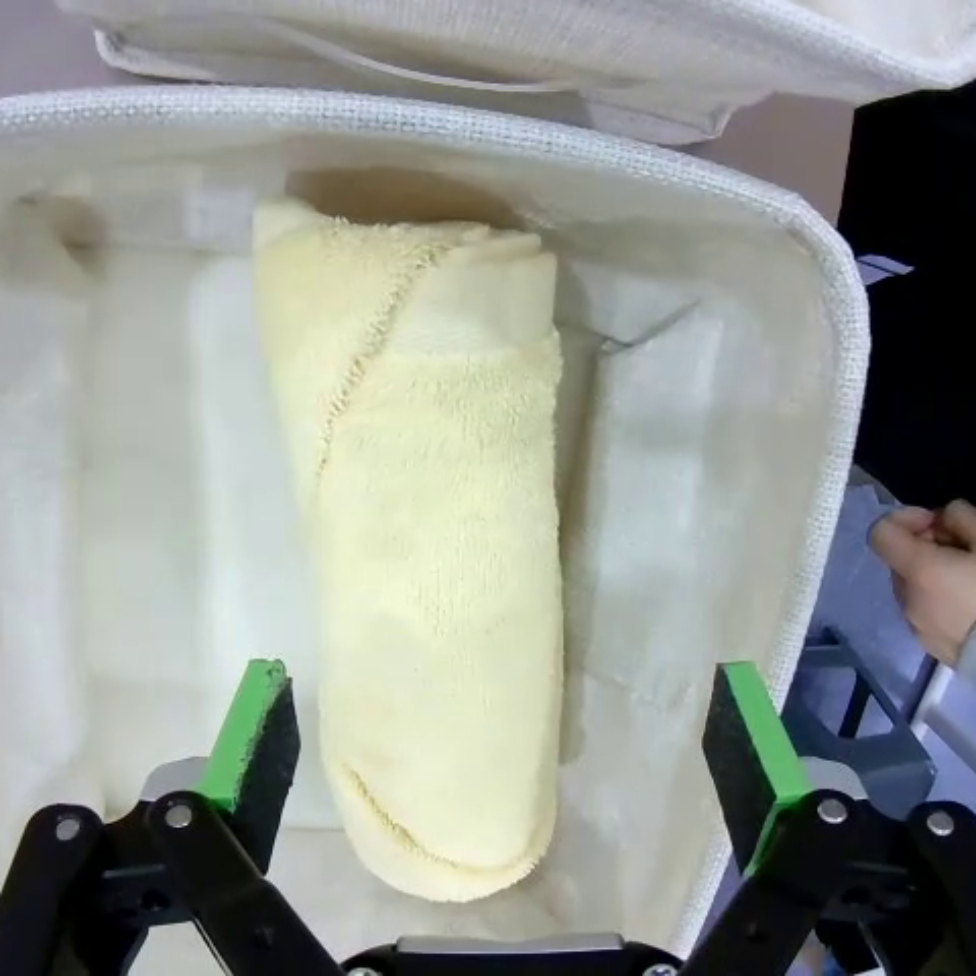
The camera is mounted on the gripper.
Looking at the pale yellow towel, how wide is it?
around 67 mm
